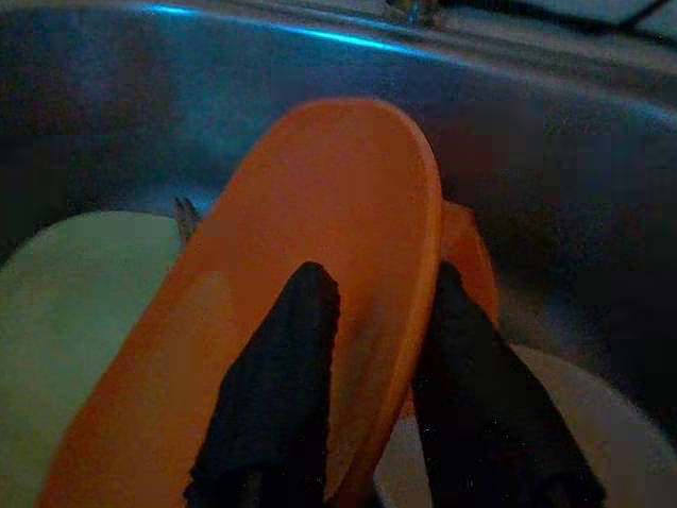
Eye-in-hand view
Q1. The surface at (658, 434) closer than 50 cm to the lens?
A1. Yes.

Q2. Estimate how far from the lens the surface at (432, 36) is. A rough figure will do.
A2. The camera is 29 cm from the surface at (432, 36).

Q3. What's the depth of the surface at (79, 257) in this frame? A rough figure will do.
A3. Looks like 30 cm.

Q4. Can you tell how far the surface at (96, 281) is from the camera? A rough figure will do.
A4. Its depth is about 28 cm.

